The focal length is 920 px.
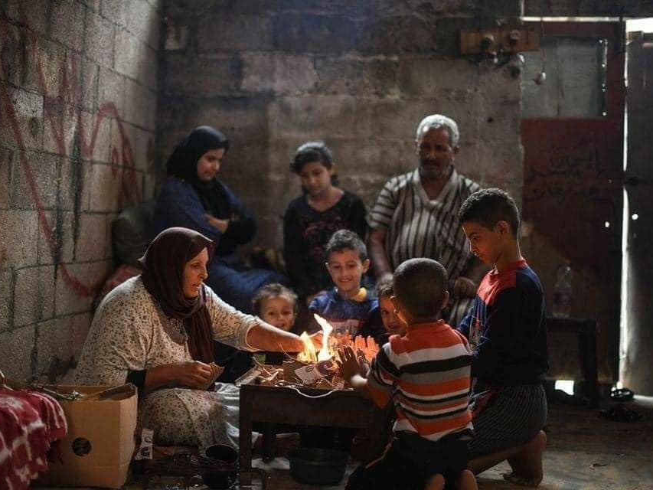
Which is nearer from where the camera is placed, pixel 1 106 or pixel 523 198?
pixel 1 106

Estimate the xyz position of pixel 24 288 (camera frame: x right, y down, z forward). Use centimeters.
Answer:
(-169, 24, 516)

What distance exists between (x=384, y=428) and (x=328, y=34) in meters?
4.22

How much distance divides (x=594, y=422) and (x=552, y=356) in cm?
125

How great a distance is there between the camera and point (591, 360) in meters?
7.08

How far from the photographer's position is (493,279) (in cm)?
446

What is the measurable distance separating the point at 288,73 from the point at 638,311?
3542 mm

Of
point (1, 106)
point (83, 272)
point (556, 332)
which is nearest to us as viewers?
point (1, 106)

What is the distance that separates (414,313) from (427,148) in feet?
9.82

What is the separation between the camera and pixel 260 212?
7.75 metres

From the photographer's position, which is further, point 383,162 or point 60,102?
point 383,162

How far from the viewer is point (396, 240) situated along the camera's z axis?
675cm

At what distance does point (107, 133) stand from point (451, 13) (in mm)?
3041

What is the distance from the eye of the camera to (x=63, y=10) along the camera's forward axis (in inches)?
216

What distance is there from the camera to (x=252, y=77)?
25.2 feet

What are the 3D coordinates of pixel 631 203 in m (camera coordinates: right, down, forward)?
(2.55, -0.35, 7.72)

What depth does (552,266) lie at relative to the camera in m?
7.72

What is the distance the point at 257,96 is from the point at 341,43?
0.82 metres

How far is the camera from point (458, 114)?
7.63 m

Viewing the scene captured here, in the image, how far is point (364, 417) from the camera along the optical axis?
4318mm

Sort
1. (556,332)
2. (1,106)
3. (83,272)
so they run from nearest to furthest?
1. (1,106)
2. (83,272)
3. (556,332)

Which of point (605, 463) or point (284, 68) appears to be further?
point (284, 68)

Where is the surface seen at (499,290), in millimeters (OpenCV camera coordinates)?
(807, 212, 4315)
